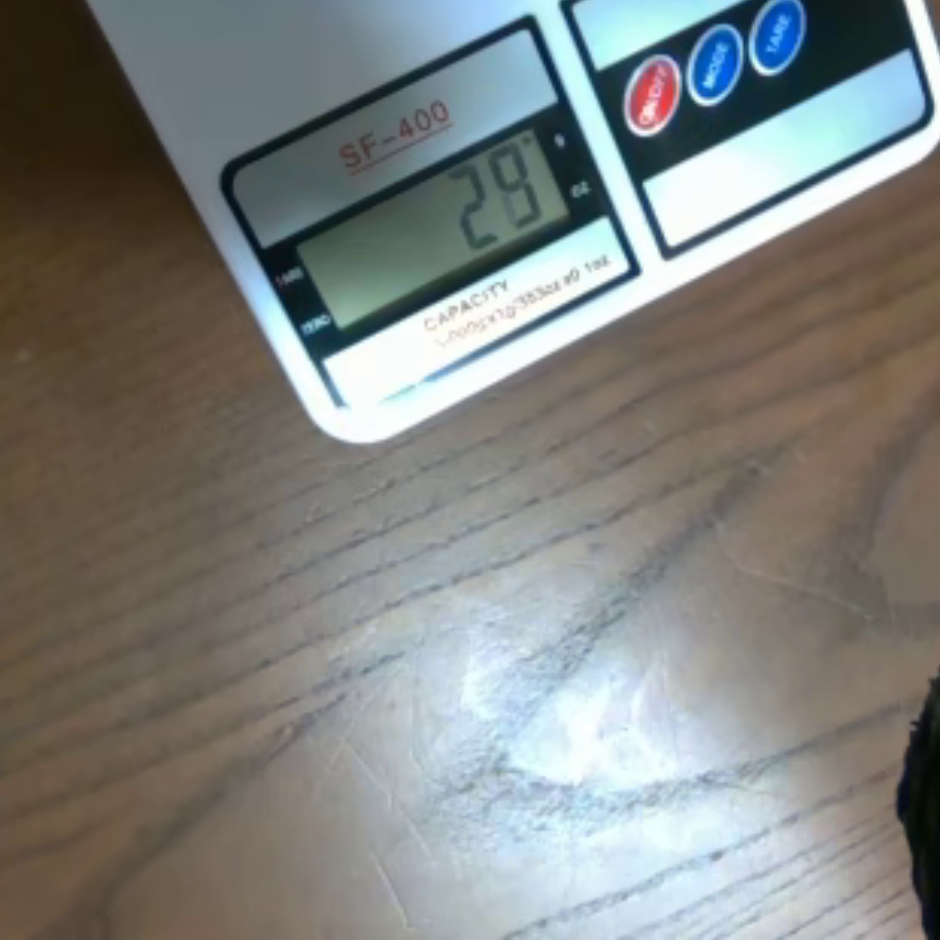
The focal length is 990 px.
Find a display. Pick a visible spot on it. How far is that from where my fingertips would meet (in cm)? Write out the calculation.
Where the fingertips would meet: at (448, 744), depth ≈ 9.5 cm
Display: at (453, 222), depth ≈ 19.2 cm
Forward = object depth − fingertip depth = 19.2 − 9.5 = 9.7 cm
Right of the fingertips ≈ 0.0 cm
Down from the fingertips ≈ -6.7 cm
Distance = √(forward² + right² + down²) = √(9.7² + 0.0² + (-6.7)²) = 11.8 cm
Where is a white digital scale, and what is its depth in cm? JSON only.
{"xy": [498, 119], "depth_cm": 18.9}
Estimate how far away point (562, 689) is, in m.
0.226
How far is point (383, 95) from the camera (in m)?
0.184
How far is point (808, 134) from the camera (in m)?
0.202
